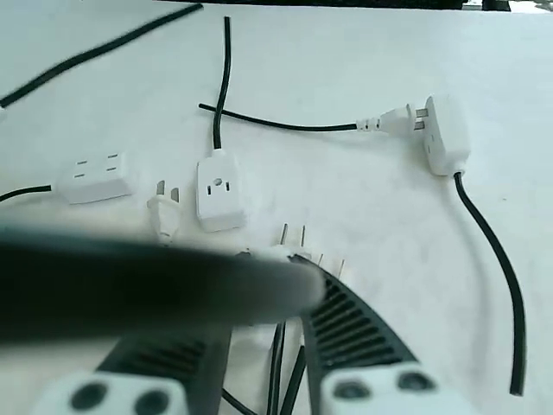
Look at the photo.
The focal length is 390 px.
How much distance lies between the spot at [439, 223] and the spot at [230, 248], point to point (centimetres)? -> 13 centimetres
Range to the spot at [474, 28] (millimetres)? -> 348 millimetres
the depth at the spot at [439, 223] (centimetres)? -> 24 centimetres
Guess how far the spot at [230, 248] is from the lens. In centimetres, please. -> 24 centimetres
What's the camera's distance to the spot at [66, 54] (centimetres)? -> 37 centimetres
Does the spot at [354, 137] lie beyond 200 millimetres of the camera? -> yep
